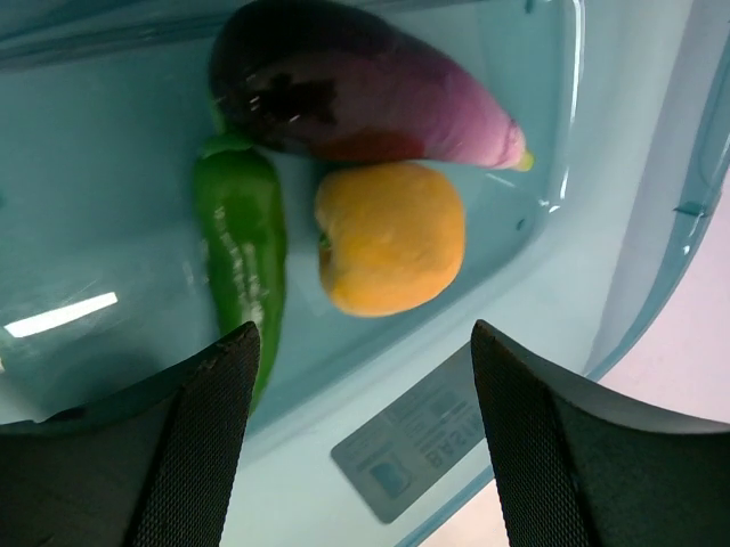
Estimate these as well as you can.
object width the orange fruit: 2.3 in
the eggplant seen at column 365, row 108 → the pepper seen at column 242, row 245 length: 2.4 in
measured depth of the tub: 16.1 in
